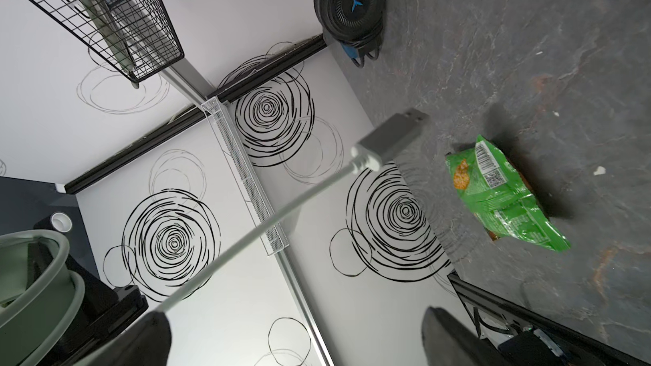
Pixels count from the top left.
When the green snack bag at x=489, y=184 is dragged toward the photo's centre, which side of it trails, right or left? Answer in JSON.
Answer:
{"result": "right"}
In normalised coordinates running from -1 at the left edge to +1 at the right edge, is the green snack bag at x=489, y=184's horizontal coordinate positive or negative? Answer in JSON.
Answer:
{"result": "positive"}
